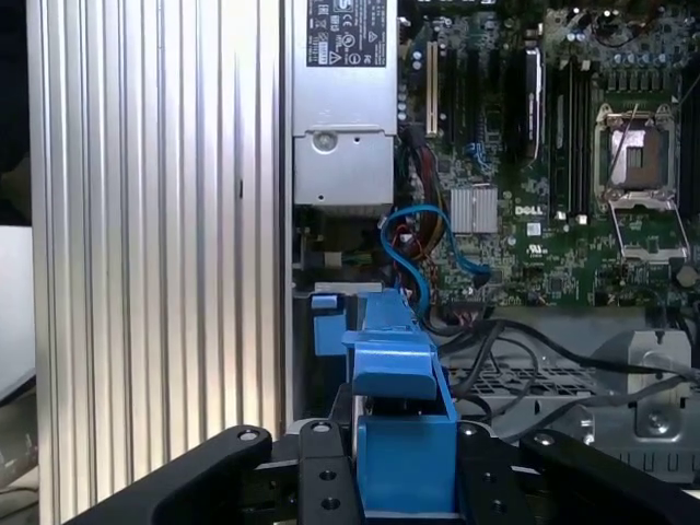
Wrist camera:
Tell me the distance from the viewpoint to the spot at pixel 623,193. [millimeters] Number only.
413
I want to know how far the spot at pixel 212,338 is from the camera. [millimeters] Number only.
434
The spot at pixel 574,201 is how far from the camera in millimeters? Number only.
398
Estimate how far from the lens the spot at pixel 240,133 is. [millimeters] Number only.
430
The spot at pixel 97,487 is how far from the camera in millimeters? Number only.
435
If I'm looking through this camera, how far away is the spot at pixel 632,500 in millimeters? Number only.
89
Find the distance between the spot at pixel 280,397 and the camera. [millimeters] Number only.
435
